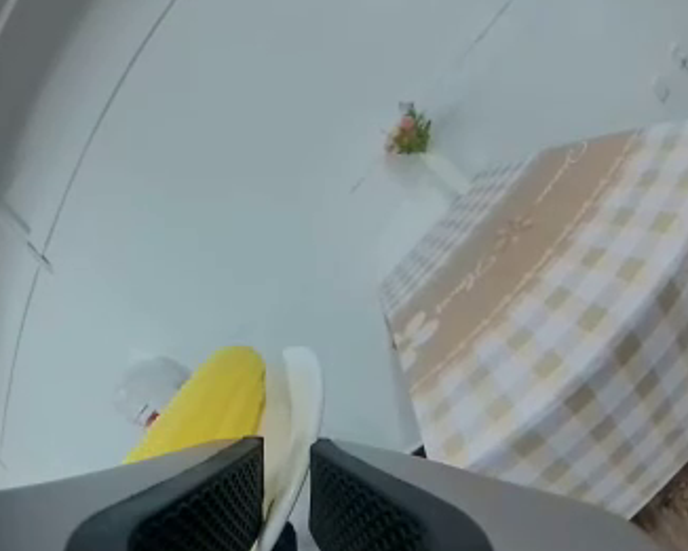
[request] Calculate the distance from the surface at [209, 509] to the surface at [342, 146]. Use centimetres.
[reply] 116.2
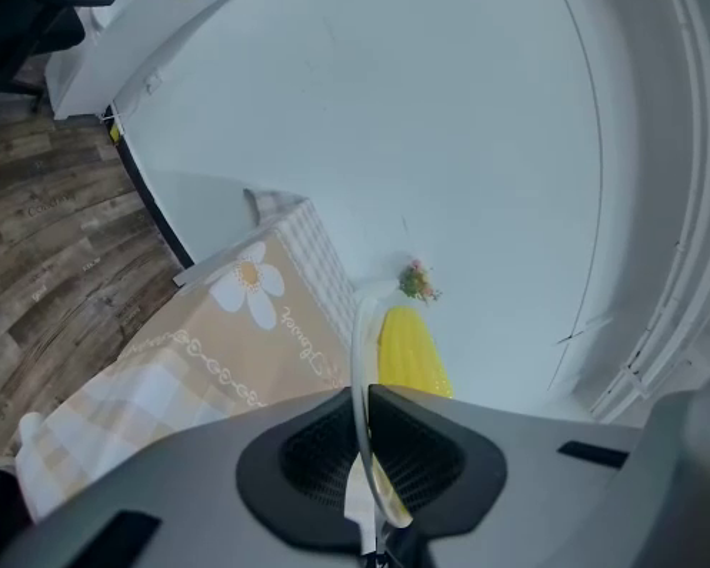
[request] Calculate the distance from the surface at [515, 237] to the surface at [535, 311]. Use centimetres.
[reply] 56.8
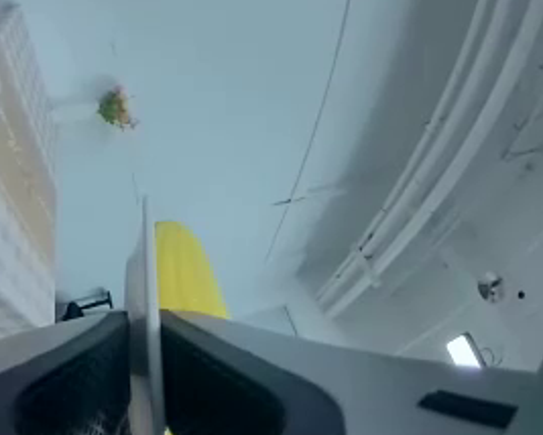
[request] Calculate the distance from the surface at [342, 185] to the surface at [251, 143]. Use centimetres.
[reply] 106.7
